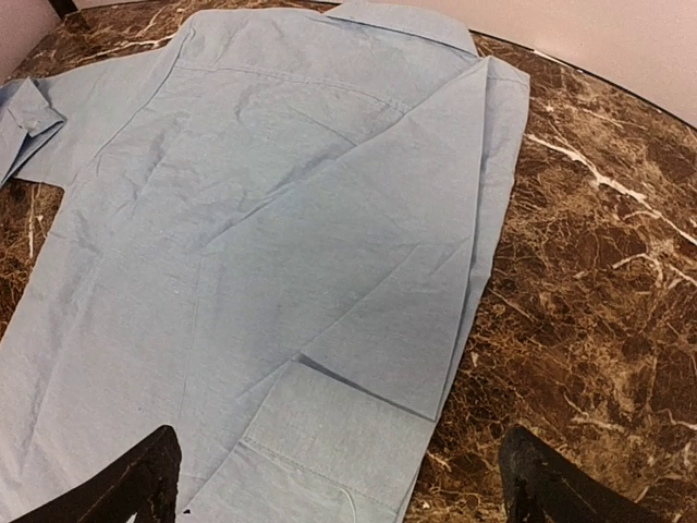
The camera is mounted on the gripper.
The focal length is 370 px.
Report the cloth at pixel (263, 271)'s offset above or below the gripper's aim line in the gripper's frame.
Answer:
Down 2.2 cm
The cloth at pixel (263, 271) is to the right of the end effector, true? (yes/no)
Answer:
No
